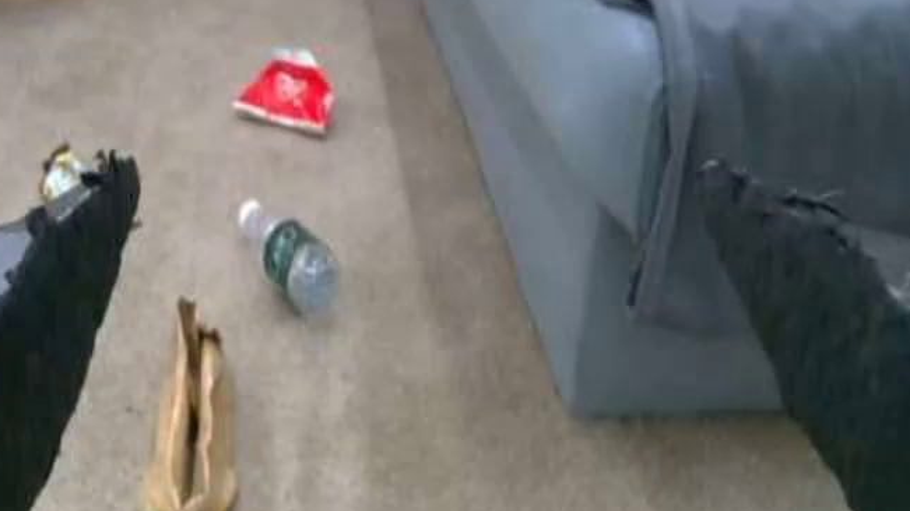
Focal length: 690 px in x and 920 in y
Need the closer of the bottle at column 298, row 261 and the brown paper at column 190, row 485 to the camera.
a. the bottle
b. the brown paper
b
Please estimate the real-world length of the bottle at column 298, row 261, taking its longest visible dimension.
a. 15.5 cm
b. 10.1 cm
a
